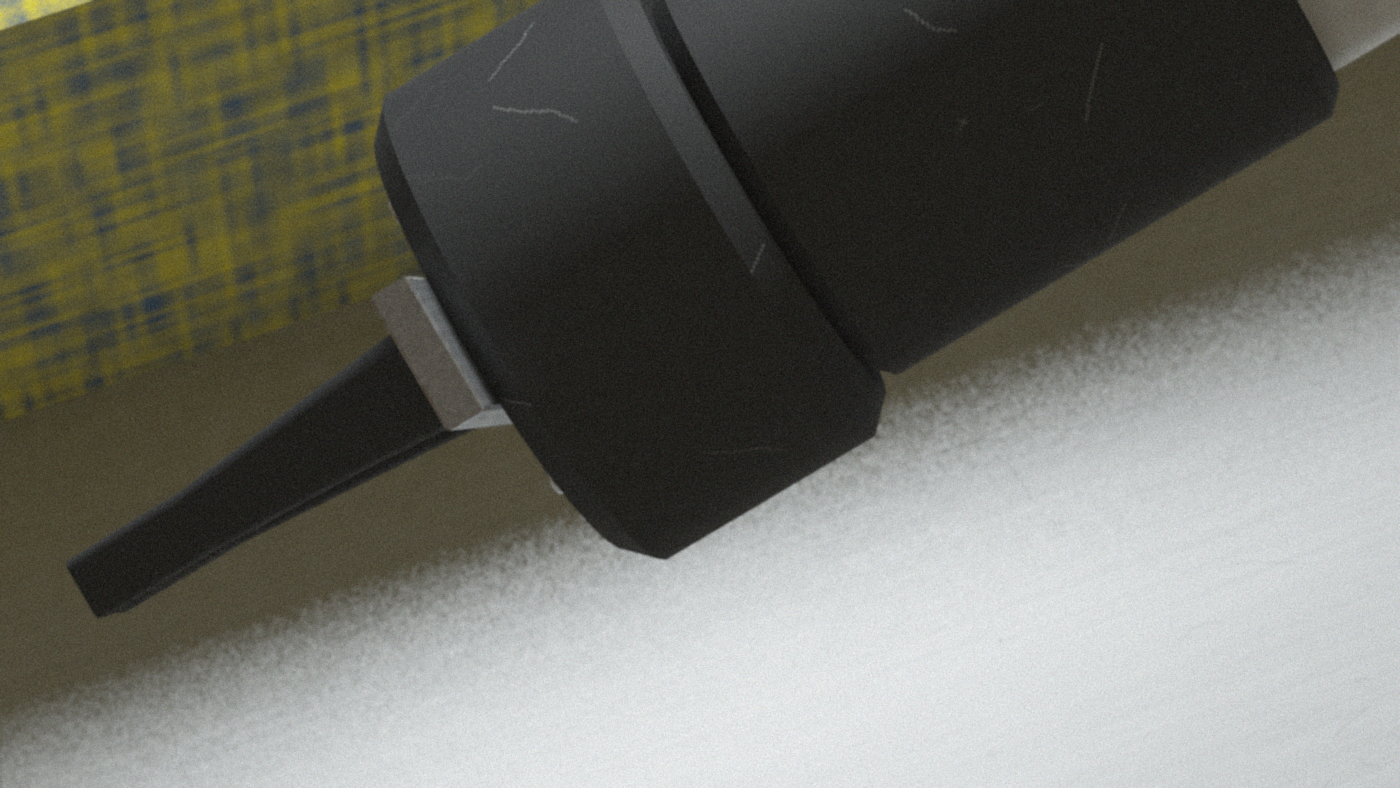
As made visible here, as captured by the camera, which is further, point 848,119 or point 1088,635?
point 1088,635

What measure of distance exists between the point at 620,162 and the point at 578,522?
42.3 centimetres

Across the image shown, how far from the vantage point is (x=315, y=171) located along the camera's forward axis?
967 millimetres

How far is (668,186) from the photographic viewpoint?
578 millimetres

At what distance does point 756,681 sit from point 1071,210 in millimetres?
402

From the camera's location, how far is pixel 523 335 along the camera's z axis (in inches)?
22.88

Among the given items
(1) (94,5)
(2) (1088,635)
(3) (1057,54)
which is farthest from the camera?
(2) (1088,635)

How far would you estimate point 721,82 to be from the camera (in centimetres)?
58.5

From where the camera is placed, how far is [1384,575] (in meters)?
0.997

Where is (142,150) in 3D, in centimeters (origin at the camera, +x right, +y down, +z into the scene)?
(-11.7, -5.1, 93.2)

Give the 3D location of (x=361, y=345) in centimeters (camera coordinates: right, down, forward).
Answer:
(-7.8, -1.1, 101.8)

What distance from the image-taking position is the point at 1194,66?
0.581m

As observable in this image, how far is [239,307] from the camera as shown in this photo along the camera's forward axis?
100.5 cm

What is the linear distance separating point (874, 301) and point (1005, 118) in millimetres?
31

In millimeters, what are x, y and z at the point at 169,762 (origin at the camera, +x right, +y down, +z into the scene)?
(-116, 81, 969)

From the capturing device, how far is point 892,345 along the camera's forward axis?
59.9cm

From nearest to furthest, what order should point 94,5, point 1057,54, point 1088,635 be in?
point 1057,54, point 94,5, point 1088,635

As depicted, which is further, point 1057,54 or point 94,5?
point 94,5

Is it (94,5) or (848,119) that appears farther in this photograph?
(94,5)

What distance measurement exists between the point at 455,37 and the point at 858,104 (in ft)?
1.216

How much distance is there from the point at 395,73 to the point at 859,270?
1.221 feet

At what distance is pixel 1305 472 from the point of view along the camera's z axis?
1009mm

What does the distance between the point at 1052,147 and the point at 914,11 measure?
0.026m
